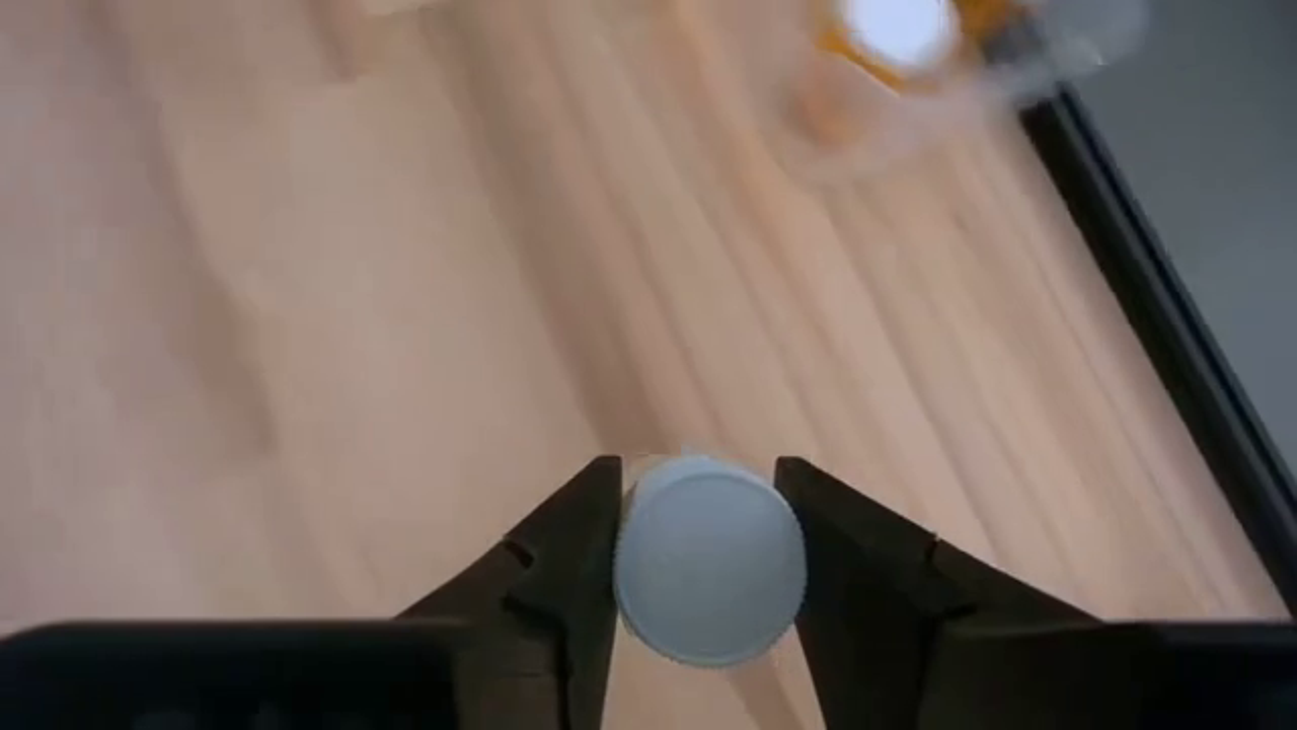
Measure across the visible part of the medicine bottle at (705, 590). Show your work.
Actual span ≈ 2.6 cm
Endpoints: (691, 664), (731, 463)
Span in pixels = √((731 - 691)² + (664 - 463)²) = 205 px
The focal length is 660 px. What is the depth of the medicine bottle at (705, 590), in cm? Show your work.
Distance = focal length · actual span / span in pixels = 660 · 2.6 / 205 = 8.4 cm
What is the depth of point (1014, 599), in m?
0.06
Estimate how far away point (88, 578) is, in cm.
22.5
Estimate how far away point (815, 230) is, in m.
0.31
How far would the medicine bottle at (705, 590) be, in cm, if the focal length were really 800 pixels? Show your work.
Distance = focal length · actual span / span in pixels = 800 · 2.6 / 205 = 10.1 cm
